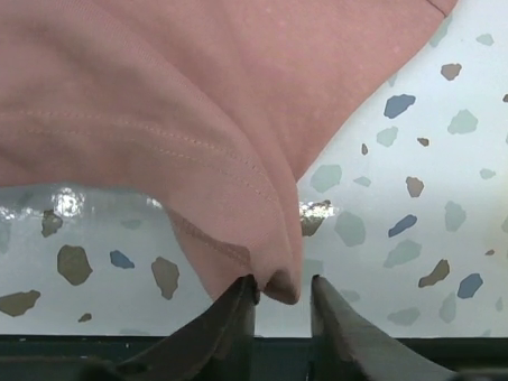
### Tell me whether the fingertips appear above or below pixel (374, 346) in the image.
Above.

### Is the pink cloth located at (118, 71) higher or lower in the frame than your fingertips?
Higher.

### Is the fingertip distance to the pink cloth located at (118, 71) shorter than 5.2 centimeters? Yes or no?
No.

